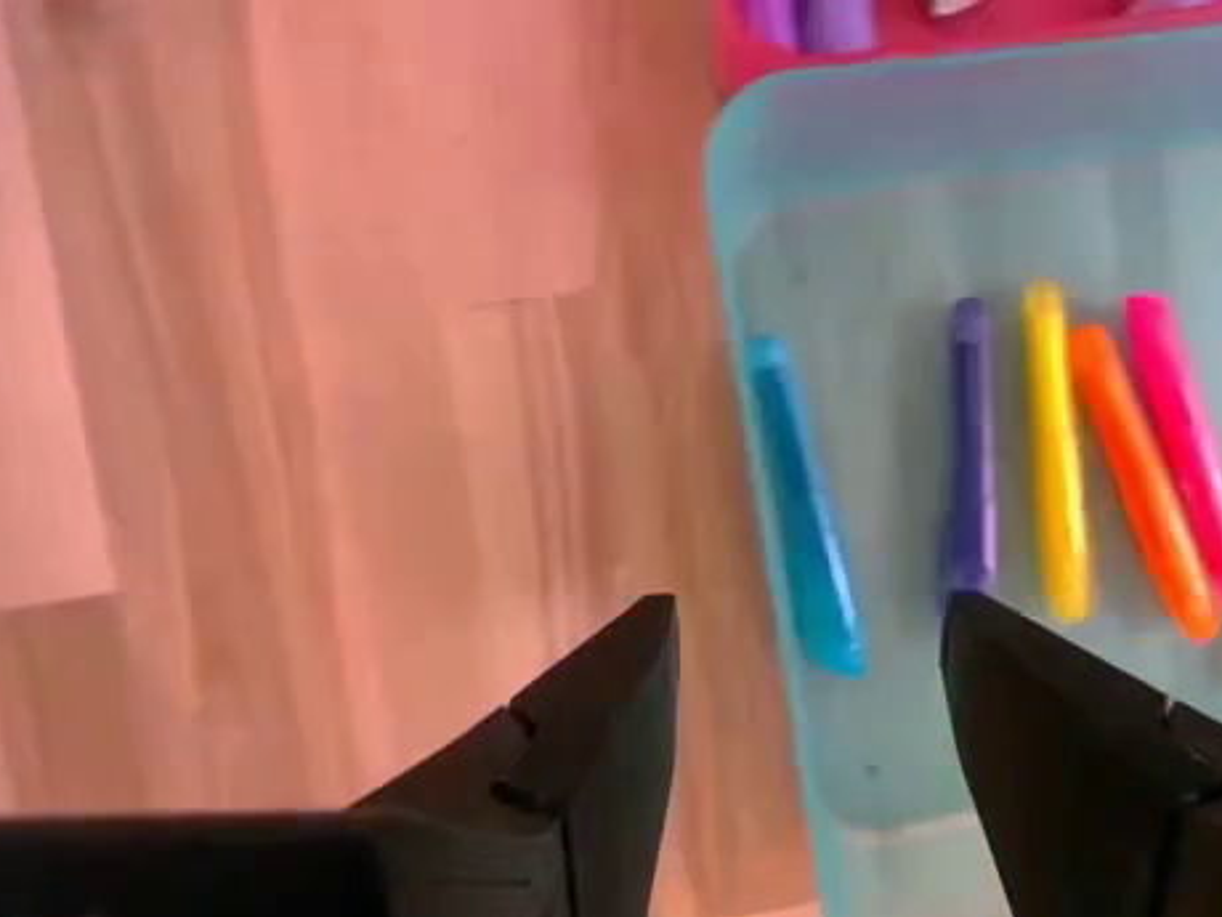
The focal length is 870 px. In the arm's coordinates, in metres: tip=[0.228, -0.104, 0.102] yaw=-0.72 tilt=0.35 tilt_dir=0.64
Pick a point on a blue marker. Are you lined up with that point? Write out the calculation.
Blue marker: pixel (819, 586)
Going straight down, the gripper lands at: (748, 541)
Error right in the picture: about 0.017 m
Error up in the picture: about -0.010 m
Picture right, in the arm's axes = (cos(yaw), sin(yaw)) = (cos(-0.72), sin(-0.72)) = (0.752, -0.659)
Picture up, in the arm's axes = (-sin(yaw), cos(yaw)) = (0.659, 0.752)
Move = error right * picture right + error up * picture up = 0.017 * (0.752, -0.659) + (-0.010) * (0.659, 0.752) = (0.006, -0.019) m
Target = tip + move = (0.228, -0.104) + (0.006, -0.019) = (0.234, -0.123) m
Distance to move = sqrt(0.006^2 + (-0.019)^2) = 0.01992 m
Lined up (within 0.02 m)? 0.01992 < 0.02, so yes
